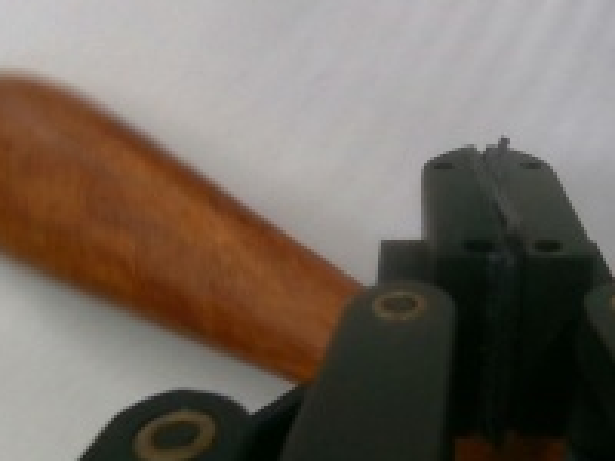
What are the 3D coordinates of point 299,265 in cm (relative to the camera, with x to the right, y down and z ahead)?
(-0.1, 0.6, 11.0)

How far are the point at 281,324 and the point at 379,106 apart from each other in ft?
0.155

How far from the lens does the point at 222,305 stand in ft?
0.356

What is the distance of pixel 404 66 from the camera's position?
12.8cm

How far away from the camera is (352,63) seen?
0.130 metres

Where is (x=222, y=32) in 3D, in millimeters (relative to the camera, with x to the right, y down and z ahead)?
(-15, -37, 134)

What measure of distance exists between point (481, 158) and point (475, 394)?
0.047 metres

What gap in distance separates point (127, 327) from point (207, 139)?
1.47 inches

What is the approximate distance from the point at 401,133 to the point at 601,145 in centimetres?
3.8

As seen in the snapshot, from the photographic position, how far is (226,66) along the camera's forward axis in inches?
5.23

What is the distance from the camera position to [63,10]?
13.9 cm

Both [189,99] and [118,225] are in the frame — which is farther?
[189,99]

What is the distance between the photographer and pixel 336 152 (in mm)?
127

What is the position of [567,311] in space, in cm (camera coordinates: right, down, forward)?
(3.3, 1.0, 8.0)

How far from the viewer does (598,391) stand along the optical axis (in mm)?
70

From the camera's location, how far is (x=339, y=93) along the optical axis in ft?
0.423

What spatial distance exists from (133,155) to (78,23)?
0.037 metres

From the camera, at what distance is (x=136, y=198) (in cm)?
11.3

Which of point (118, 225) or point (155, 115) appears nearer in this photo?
point (118, 225)

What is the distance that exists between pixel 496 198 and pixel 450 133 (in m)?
0.032
